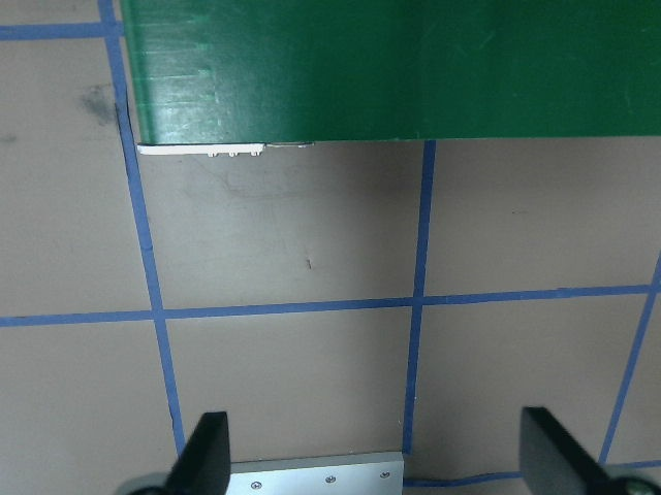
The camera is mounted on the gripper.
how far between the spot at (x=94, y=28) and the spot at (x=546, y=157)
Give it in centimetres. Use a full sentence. The spot at (x=94, y=28) and the spot at (x=546, y=157) sit about 36.8 centimeters from each other.
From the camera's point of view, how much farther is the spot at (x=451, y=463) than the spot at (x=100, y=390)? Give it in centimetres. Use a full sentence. The distance from the camera to the spot at (x=451, y=463) exceeds that to the spot at (x=100, y=390) by 8.3 centimeters.
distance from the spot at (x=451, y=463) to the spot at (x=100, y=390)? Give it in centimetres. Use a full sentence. distance from the spot at (x=451, y=463) to the spot at (x=100, y=390) is roughly 38.6 centimeters
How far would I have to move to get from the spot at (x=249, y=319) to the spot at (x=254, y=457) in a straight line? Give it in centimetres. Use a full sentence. The segment joining the spot at (x=249, y=319) and the spot at (x=254, y=457) has a length of 17.4 centimeters.
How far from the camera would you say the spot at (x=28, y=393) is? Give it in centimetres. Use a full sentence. The spot at (x=28, y=393) appears at a camera distance of 45.6 centimeters.
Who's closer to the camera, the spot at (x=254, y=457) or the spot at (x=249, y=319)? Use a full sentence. Between the spot at (x=249, y=319) and the spot at (x=254, y=457), the nearer to the camera turns out to be the spot at (x=249, y=319).
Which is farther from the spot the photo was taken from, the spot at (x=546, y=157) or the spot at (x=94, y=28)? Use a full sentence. Ranking the spot at (x=546, y=157) and the spot at (x=94, y=28) by depth, the farther comes out as the spot at (x=546, y=157).
